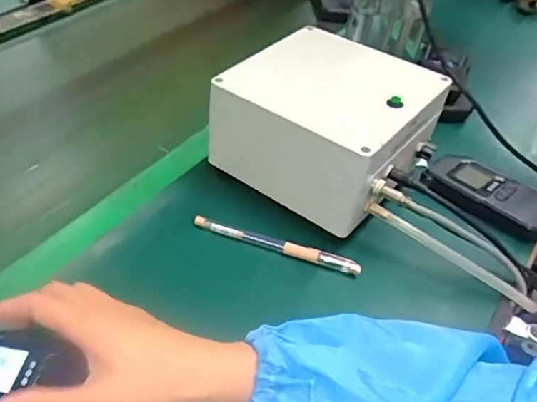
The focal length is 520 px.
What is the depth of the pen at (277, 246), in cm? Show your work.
Opposite edges: (193, 219), (362, 270)
True size across the line of sight ≈ 15.5 cm
Size in pixels = √((362 - 193)² + (270 - 219)²) = 177 px
Depth = focal length · true size / size in pixels = 520 · 15.5 / 177 = 45.5 cm
